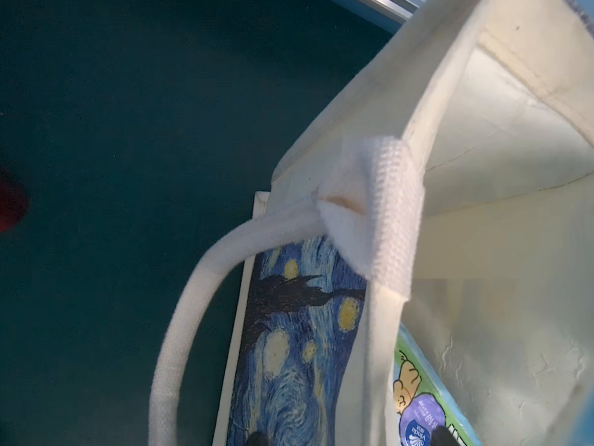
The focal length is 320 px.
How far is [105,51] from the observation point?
1.067ft

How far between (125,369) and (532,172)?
333mm

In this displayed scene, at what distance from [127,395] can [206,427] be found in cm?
7.2

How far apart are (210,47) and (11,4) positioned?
14.5 centimetres

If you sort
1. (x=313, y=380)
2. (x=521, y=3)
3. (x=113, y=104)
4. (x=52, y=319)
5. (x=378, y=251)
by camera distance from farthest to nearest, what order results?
(x=113, y=104) > (x=52, y=319) > (x=313, y=380) > (x=521, y=3) > (x=378, y=251)

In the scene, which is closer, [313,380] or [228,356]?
[313,380]

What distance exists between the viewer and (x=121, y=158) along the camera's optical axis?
31.5 cm

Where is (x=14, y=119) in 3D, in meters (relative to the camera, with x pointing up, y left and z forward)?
(0.073, 0.213, 0.296)

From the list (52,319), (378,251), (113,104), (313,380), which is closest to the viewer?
(378,251)

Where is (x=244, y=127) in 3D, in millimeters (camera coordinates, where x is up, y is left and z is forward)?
(91, 51, 356)

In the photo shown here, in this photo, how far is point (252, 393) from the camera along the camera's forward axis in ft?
0.710

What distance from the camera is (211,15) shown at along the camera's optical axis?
36.2 cm

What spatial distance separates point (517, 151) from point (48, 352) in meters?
0.352

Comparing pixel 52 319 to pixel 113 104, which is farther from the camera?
pixel 113 104

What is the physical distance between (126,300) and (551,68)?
0.324 meters

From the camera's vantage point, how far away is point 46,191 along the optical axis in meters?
0.294

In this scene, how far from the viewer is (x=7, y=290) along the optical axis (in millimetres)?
276

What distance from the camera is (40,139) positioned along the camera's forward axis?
0.981 ft

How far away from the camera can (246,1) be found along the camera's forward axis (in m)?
0.378

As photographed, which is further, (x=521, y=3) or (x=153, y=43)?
(x=153, y=43)

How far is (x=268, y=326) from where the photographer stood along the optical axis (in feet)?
0.715

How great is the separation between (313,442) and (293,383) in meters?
0.032

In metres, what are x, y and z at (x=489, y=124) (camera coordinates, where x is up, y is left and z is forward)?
(0.044, -0.093, 0.145)
